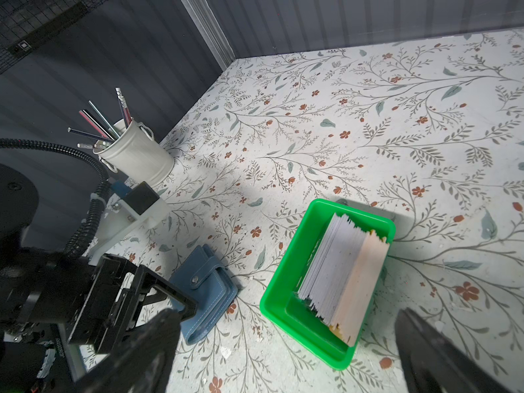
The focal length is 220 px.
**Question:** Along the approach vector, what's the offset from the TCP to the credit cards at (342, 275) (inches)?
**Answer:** 3.4

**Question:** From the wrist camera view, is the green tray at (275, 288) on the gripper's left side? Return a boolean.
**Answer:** True

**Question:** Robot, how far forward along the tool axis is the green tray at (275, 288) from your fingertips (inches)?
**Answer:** 4.0

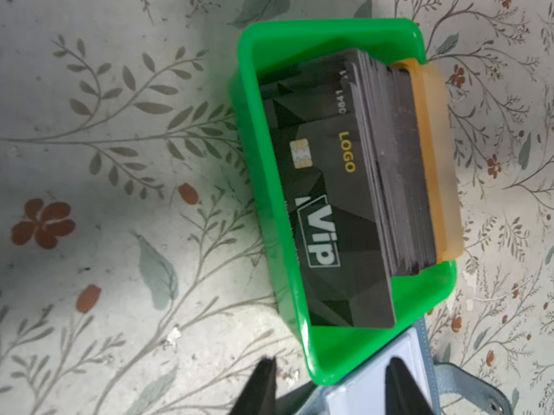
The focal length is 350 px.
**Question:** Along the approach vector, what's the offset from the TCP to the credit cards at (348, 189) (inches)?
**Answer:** 2.5

